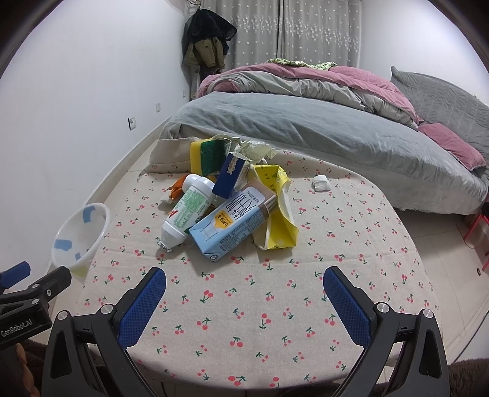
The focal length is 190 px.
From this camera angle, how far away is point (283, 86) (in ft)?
2.943

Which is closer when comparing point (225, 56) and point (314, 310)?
point (314, 310)

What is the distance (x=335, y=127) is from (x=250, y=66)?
2.763 ft

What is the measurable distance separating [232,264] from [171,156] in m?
0.270

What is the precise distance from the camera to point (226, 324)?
0.188 m

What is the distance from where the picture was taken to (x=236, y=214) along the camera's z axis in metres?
0.241

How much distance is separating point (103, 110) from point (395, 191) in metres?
1.418

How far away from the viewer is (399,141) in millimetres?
454

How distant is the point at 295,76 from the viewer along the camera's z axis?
88.2 centimetres

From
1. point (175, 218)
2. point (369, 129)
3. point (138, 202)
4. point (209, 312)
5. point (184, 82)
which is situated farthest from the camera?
point (184, 82)

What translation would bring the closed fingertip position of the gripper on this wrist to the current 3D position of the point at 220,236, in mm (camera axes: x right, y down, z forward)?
(-32, -11, 99)

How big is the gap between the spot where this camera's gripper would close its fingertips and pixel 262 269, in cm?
12.1

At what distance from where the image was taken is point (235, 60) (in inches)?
80.38

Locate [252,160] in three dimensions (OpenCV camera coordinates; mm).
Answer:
(13, -98, 331)

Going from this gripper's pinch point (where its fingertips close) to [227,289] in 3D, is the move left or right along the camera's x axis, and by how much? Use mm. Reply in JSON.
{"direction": "left", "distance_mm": 23}

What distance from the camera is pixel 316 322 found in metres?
0.187

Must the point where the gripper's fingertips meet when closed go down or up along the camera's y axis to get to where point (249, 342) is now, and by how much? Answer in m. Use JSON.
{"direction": "down", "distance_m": 0.103}

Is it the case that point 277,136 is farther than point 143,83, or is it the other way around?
point 143,83

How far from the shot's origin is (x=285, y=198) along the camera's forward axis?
243 mm

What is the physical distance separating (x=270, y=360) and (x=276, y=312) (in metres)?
0.060

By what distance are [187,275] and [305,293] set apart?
15.4 cm

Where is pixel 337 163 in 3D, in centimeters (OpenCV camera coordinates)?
(22.1, -12.6, 40.6)

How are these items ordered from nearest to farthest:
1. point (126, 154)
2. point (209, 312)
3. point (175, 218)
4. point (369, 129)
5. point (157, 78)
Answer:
point (209, 312), point (175, 218), point (369, 129), point (126, 154), point (157, 78)

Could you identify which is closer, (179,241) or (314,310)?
(314,310)

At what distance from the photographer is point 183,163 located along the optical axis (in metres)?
0.380

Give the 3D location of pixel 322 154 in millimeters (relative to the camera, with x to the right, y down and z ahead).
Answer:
(181, -143, 403)

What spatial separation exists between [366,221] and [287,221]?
18.7 centimetres
